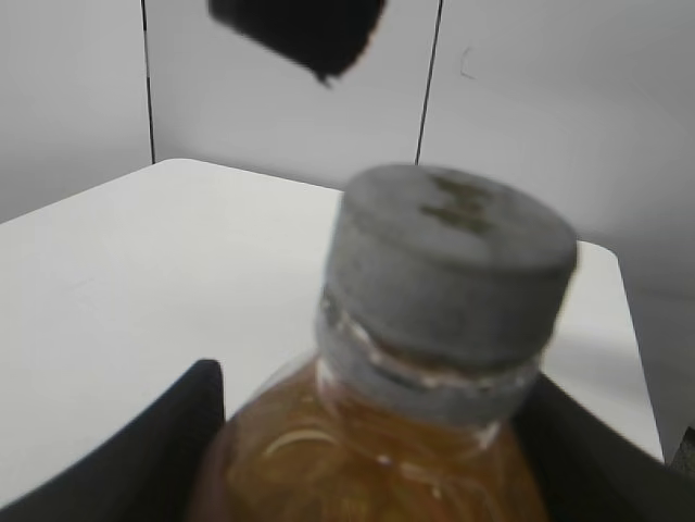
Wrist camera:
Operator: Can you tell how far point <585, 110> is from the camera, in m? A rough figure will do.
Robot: 0.58 m
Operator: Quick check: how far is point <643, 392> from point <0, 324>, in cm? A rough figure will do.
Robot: 46 cm
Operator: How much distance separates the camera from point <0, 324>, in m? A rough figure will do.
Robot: 0.38 m
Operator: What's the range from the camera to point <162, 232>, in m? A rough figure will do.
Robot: 0.54 m
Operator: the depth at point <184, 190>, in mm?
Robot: 639 mm
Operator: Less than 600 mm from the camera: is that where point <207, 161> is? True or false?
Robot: false
